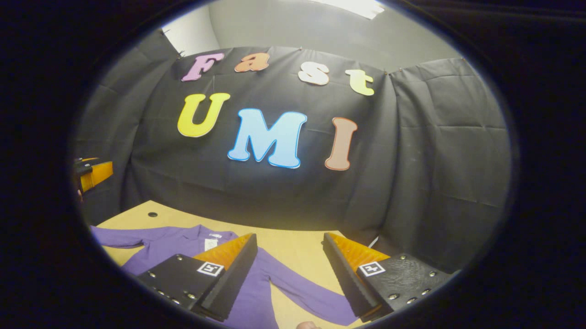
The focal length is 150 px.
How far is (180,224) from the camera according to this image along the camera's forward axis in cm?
45.8

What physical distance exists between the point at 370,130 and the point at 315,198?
541mm

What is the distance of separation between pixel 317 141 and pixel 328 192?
29.7cm

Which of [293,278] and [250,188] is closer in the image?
[293,278]

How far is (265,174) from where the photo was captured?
679 mm

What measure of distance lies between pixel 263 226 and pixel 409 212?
779 millimetres

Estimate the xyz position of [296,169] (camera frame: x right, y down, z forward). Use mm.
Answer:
(12, 5, 699)

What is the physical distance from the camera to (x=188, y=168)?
623 millimetres

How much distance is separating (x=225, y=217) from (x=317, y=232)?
492mm

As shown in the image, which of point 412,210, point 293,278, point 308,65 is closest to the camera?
point 293,278

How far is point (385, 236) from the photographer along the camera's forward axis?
65.9 cm

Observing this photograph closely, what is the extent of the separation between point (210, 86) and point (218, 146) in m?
0.456

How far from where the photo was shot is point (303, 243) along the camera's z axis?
57.8 centimetres

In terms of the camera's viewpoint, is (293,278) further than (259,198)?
No

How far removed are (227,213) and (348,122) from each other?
32.99 inches

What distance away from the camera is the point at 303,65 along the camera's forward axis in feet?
2.287

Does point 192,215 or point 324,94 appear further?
point 324,94

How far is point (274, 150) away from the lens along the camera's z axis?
678 mm

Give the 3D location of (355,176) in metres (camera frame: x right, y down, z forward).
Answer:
(0.342, 0.049, 0.764)

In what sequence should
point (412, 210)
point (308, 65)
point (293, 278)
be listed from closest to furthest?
1. point (293, 278)
2. point (412, 210)
3. point (308, 65)

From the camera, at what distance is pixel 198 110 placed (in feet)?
2.081

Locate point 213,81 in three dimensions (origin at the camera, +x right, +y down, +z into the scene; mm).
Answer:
(-494, -603, 642)

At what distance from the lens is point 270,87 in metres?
0.678
